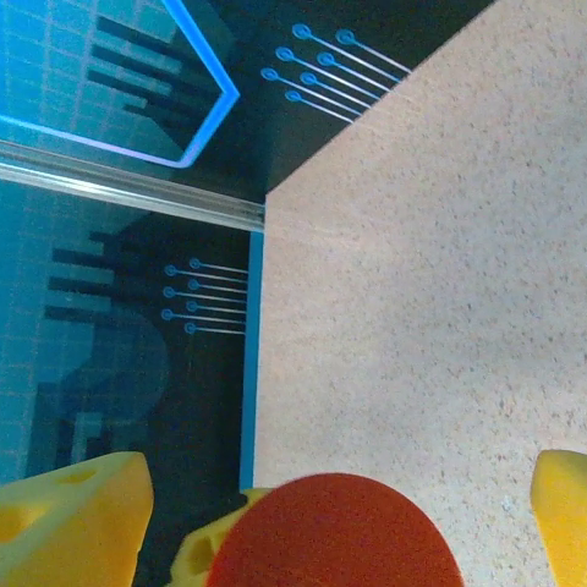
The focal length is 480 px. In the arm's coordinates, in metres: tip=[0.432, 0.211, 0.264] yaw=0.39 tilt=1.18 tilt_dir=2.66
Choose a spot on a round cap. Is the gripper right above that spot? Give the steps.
Round cap: pixel (334, 538)
Spot straight below the gripper: (382, 475)
Error right in the image ≈ -0.004 m
Error up in the image ≈ -0.011 m
Image right, in the arm's axes = (cos(yaw), sin(yaw)) = (cos(0.39), sin(0.39)) = (0.925, 0.380)
Image up, in the arm's axes = (-sin(yaw), cos(yaw)) = (-0.380, 0.925)
Move = error right · image right + error up · image up = -0.004 · (0.925, 0.380) + (-0.011) · (-0.380, 0.925) = (0.000, -0.012) m
Target = tip + move = (0.432, 0.211) + (0.000, -0.012) = (0.432, 0.199) m
Length of the move = √(0.000² + (-0.012)²) = 0.012 m
Lined up (within 0.02 m)? 0.012 < 0.02, so yes
